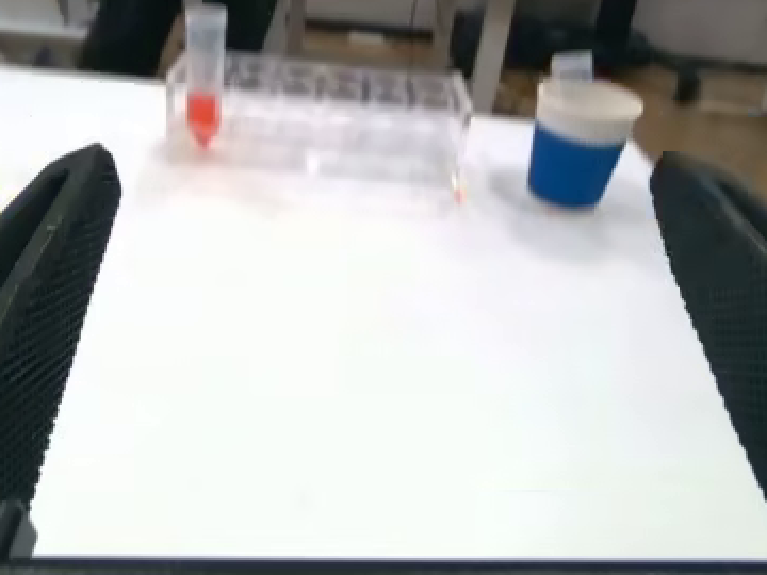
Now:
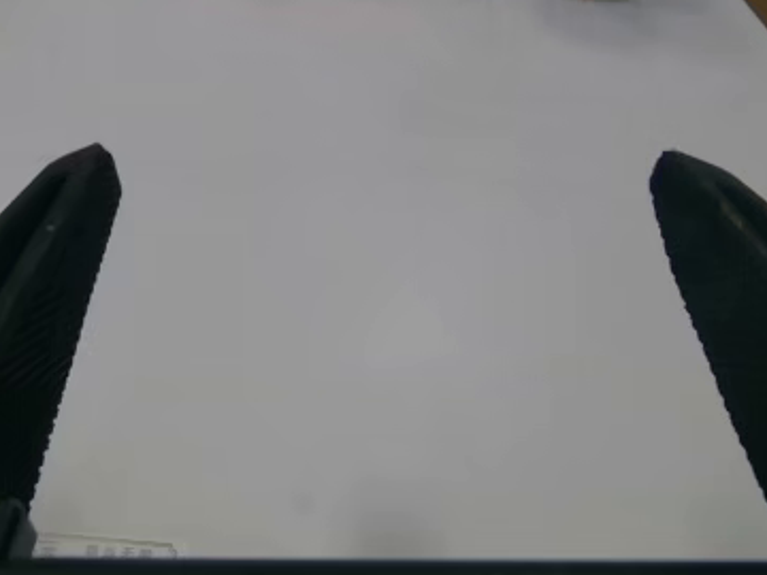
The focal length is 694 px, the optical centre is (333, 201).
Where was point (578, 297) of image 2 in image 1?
[548, 504]
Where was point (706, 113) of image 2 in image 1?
[662, 323]
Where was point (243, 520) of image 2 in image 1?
out of view
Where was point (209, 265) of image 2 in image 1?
[210, 470]
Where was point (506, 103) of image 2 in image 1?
[480, 313]
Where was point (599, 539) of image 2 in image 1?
out of view
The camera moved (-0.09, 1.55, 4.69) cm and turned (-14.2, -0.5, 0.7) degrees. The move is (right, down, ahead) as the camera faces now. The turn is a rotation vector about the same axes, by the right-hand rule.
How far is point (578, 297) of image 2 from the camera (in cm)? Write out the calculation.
In image 1: (548, 504)
Lens distortion: small
Corrected for the turn = (548, 504) rotated by (14.2, 0.5, -0.7) degrees = (542, 314)
Disparity in x = 542 − 578 = -36 px
Pixels from centre = 542 − 333 = 209 px
Depth = (focal length × move right − pixels from centre × move ahead) / disparity = (694 × (-0.09) − 209 × 4.69) / (-36) = (-62.46 − 980.21) / (-36) = -1042.67 / (-36) = 29.0 cm
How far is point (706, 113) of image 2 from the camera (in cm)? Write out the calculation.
In image 1: (662, 323)
Lens distortion: small
Corrected for the turn = (662, 323) rotated by (14.2, 0.5, -0.7) degrees = (666, 146)
Disparity in x = 666 − 706 = -40 px
Pixels from centre = 666 − 333 = 333 px
Depth = (focal length × move right − pixels from centre × move ahead) / disparity = (694 × (-0.09) − 333 × 4.69) / (-40) = (-62.46 − 1561.77) / (-40) = -1624.23 / (-40) = 40.6 cm
